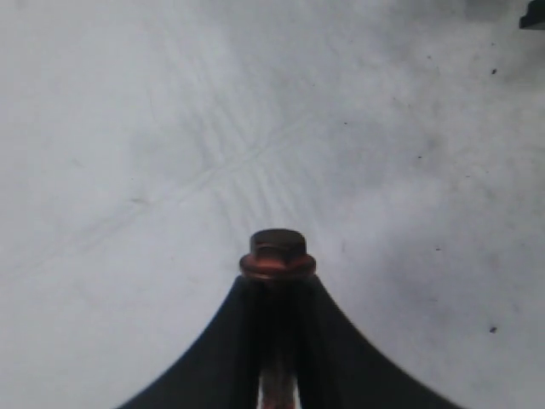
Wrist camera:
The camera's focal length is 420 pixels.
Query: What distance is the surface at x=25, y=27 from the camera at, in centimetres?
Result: Approx. 27.0 cm
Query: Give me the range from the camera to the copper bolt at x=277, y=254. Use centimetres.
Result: Approx. 10.5 cm
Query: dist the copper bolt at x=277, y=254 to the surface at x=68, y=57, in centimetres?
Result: Approx. 22.8 cm
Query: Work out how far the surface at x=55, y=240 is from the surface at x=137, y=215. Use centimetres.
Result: Approx. 5.3 cm
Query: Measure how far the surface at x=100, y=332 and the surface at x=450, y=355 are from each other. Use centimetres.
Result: Approx. 20.1 cm
